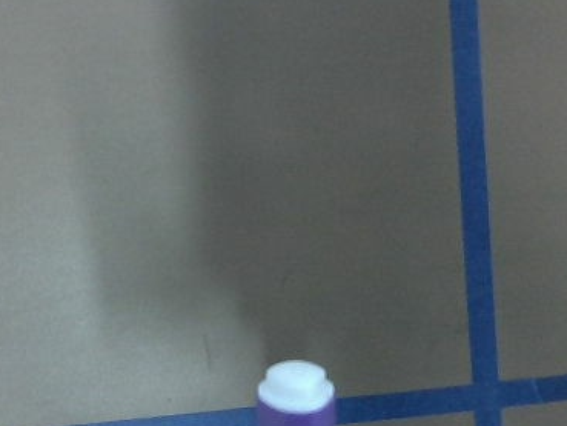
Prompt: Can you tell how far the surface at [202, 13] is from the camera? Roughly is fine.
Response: Roughly 10 inches.

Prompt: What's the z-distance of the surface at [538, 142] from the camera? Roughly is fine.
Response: Roughly 10 inches.

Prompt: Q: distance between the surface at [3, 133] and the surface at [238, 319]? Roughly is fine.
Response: Roughly 4 inches.

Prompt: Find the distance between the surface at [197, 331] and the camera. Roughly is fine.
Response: Roughly 10 inches.

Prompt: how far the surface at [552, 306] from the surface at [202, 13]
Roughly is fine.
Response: Roughly 6 inches.

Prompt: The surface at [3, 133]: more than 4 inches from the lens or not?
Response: Yes.

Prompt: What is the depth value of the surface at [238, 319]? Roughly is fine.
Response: Roughly 10 inches.

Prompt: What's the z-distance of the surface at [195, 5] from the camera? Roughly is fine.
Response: Roughly 10 inches.

